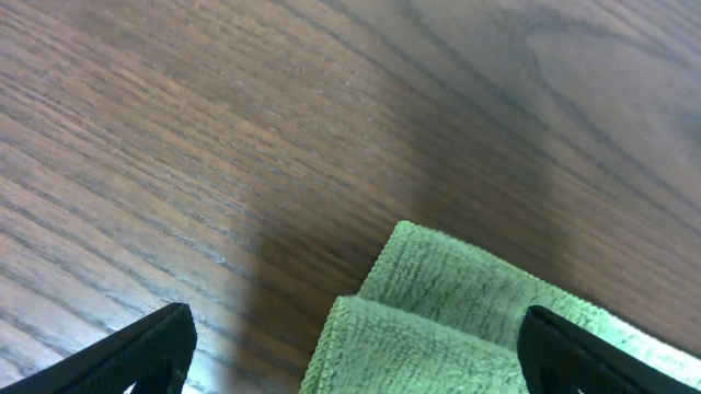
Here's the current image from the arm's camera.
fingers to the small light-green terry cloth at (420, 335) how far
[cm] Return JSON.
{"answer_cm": 5.3}
